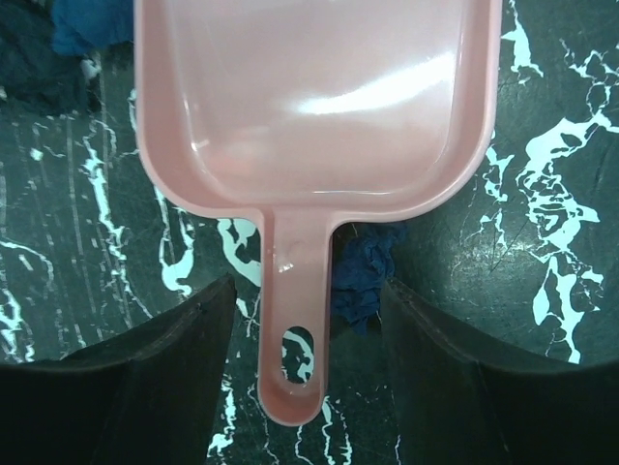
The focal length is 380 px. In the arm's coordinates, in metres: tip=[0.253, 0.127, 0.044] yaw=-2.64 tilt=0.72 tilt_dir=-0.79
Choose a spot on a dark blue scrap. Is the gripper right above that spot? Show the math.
Dark blue scrap: at (364, 266)
Going straight down, the gripper lands at: (306, 286)
Error right in the picture ~ 0.021 m
Error up in the picture ~ 0.005 m
Picture right, in the arm's axes = (cos(yaw), sin(yaw)) = (cos(-2.64), sin(-2.64)) = (-0.877, -0.481)
Picture up, in the arm's axes = (-sin(yaw), cos(yaw)) = (0.481, -0.877)
Move = error right * picture right + error up * picture up = 0.021 * (-0.877, -0.481) + 0.005 * (0.481, -0.877) = (-0.016, -0.014) m
Goal = tip + move = (0.253, 0.127) + (-0.016, -0.014) = (0.237, 0.113) m
Length of the move = sqrt((-0.016)**2 + (-0.014)**2) = 0.021 m
Lined up (within 0.02 m)? 0.021 >= 0.02, so no
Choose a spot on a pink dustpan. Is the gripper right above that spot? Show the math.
Pink dustpan: at (302, 118)
Going straight down, the gripper lands at: (306, 286)
Error right in the picture ~ -0.008 m
Error up in the picture ~ 0.067 m
Picture right, in the arm's axes = (cos(yaw), sin(yaw)) = (cos(-2.64), sin(-2.64)) = (-0.877, -0.481)
Picture up, in the arm's axes = (-sin(yaw), cos(yaw)) = (0.481, -0.877)
Move = error right * picture right + error up * picture up = -0.008 * (-0.877, -0.481) + 0.067 * (0.481, -0.877) = (0.039, -0.055) m
Goal = tip + move = (0.253, 0.127) + (0.039, -0.055) = (0.292, 0.072) m
Length of the move = sqrt(0.039**2 + (-0.055)**2) = 0.067 m
Lined up (within 0.02 m)? 0.067 >= 0.02, so no
